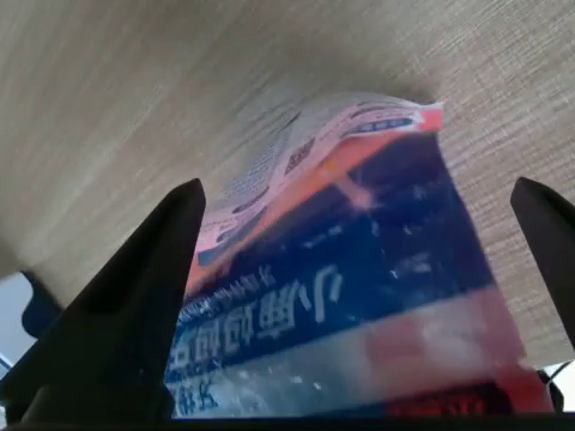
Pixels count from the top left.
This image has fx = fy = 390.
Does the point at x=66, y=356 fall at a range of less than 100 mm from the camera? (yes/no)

yes

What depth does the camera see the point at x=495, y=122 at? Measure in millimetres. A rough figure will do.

Somewhere near 178 mm.

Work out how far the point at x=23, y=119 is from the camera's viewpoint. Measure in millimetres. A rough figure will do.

Around 329 mm.

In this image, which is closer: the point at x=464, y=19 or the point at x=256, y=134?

The closer one is the point at x=464, y=19.

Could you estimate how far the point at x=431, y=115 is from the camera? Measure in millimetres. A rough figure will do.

I'd say 187 mm.

